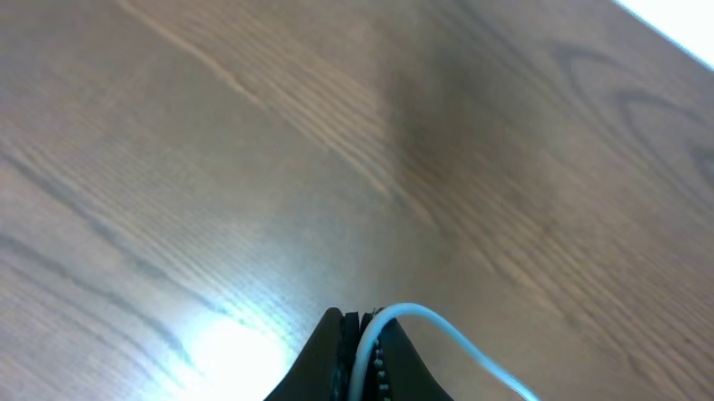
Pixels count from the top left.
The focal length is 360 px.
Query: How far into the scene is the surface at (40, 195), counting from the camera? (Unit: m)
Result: 0.352 m
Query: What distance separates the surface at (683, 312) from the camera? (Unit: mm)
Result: 387 mm
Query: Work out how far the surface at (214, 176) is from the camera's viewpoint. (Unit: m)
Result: 0.366 m
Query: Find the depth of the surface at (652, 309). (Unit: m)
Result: 0.385 m
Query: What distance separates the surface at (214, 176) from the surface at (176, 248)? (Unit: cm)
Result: 8.0 cm
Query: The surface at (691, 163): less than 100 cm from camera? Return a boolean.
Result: True
